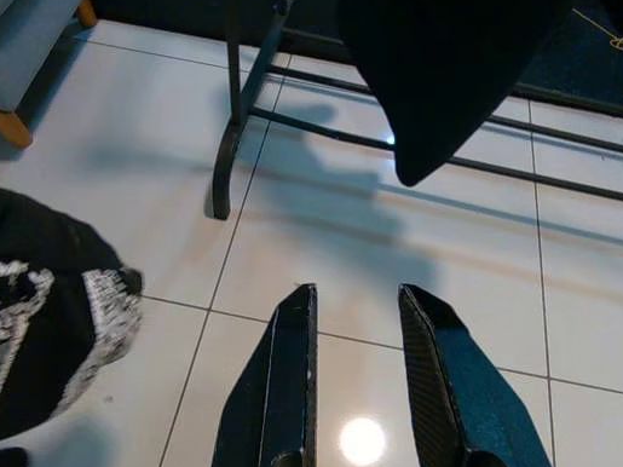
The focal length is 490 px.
Between the spot at 531,224 and the spot at 415,130, the object deeper in the scene is the spot at 531,224.
Comparing the spot at 1,352 with the spot at 307,96, the nearer to the camera is the spot at 1,352.
In this image, the depth of the spot at 74,84 is roughly 40.0 in.
The Euclidean distance from the spot at 307,96 to the spot at 242,298 measures 18.8 in.
By my estimate, the spot at 378,255 is 33.9 in from the camera.
The segment joining the spot at 415,130 and the spot at 531,224 has a length of 17.5 in.
